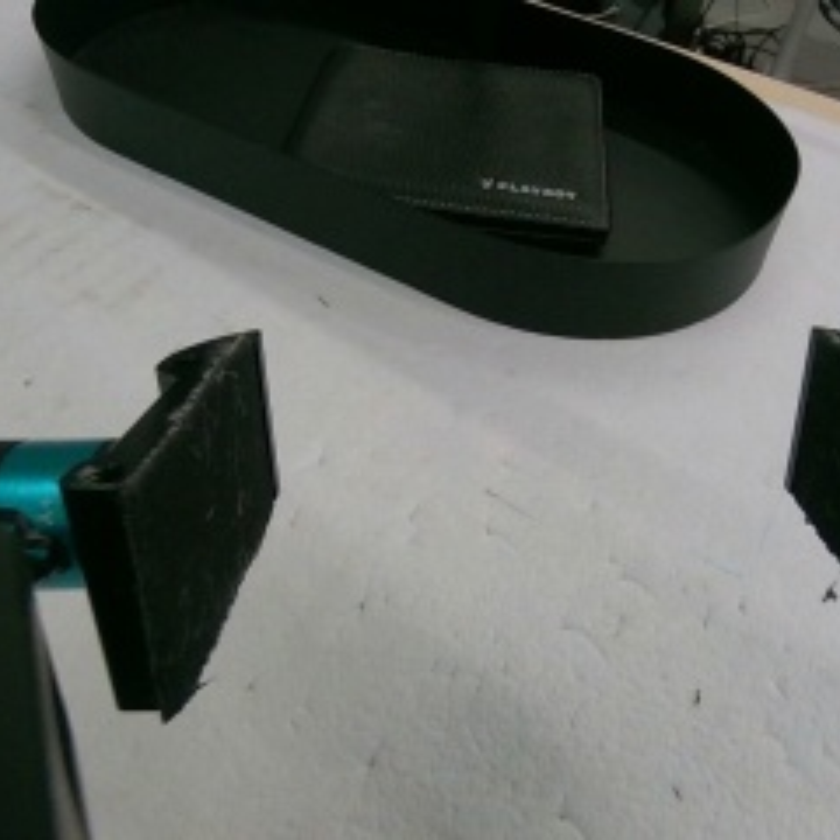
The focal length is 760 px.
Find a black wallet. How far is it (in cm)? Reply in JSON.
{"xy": [470, 134], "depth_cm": 27.2}
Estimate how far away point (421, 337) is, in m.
0.23
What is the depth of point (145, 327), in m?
0.22
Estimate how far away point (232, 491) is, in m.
0.10
